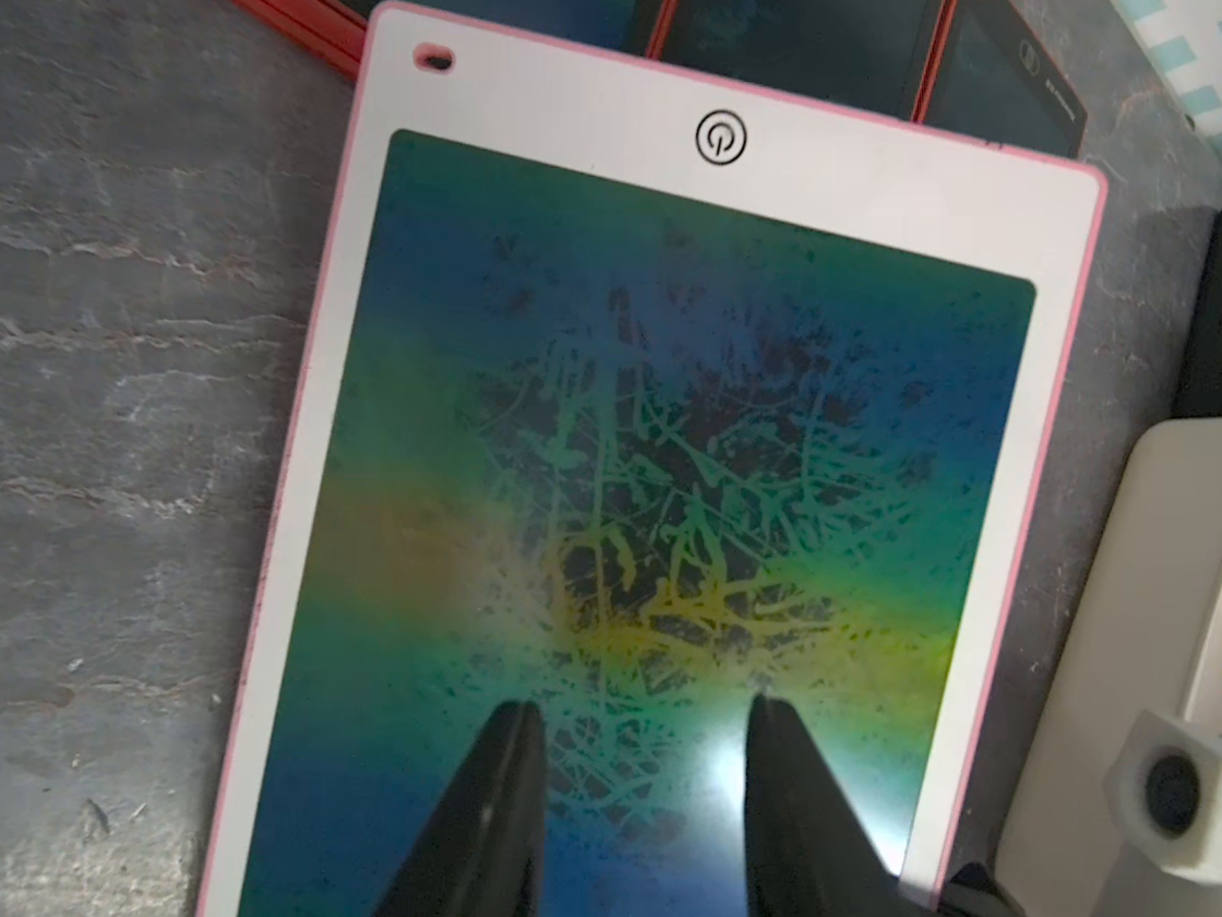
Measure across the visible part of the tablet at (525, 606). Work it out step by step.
True size ≈ 18.6 cm
Edges: (265, 551), (982, 703)
Apparent size = √((982 − 265)² + (703 − 551)²) = 733 px
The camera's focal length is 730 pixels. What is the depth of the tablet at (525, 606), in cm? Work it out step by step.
Depth = focal length × true size / apparent size = 730 × 18.6 / 733 = 18.5 cm
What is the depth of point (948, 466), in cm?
18.5
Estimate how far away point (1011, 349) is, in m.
0.182
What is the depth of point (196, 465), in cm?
20.4
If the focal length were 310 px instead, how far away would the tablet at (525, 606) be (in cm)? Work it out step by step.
Depth = focal length × true size / apparent size = 310 × 18.6 / 733 = 7.9 cm
